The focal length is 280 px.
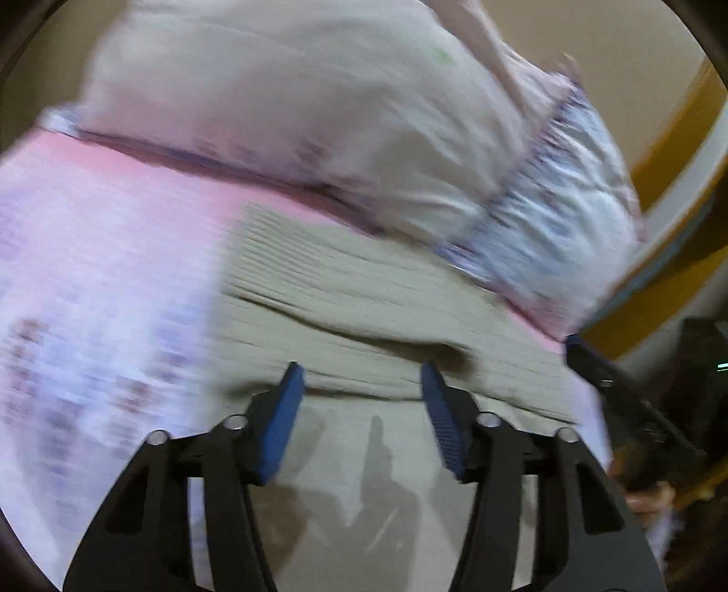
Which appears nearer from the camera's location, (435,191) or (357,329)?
(357,329)

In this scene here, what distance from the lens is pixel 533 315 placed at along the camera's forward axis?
0.443 m

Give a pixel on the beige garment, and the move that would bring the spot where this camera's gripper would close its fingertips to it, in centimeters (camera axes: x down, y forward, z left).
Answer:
[364,310], offset (-2.3, 9.6, -0.2)

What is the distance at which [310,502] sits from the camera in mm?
117

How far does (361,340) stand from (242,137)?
0.201 metres

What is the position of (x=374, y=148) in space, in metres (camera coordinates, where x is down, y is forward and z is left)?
(-0.131, 0.225, -0.010)

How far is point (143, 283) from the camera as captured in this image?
0.139 m

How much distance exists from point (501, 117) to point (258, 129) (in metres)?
0.244

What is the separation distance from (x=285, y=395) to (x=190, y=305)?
0.103m

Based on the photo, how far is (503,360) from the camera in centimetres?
31.3

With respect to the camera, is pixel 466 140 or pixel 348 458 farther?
pixel 466 140

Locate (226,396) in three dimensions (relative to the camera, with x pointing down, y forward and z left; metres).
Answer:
(0.054, 0.132, 0.074)

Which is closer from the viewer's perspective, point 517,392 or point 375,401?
point 375,401

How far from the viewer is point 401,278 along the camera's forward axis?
0.284m

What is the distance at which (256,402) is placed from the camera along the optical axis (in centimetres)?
8.9

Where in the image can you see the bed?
(91, 273)

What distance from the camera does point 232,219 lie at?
0.700ft

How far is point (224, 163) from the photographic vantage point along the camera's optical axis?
0.225 m

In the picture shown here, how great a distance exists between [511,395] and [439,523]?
0.188 metres
